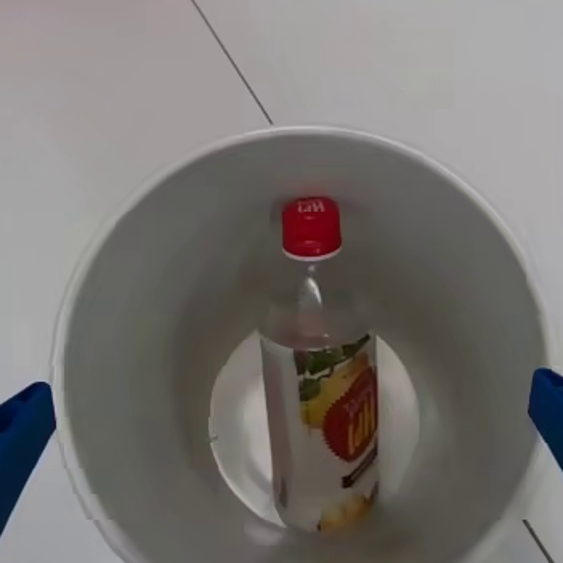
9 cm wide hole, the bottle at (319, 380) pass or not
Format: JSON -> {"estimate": true}
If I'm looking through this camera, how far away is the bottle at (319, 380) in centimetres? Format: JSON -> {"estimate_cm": 34.1}
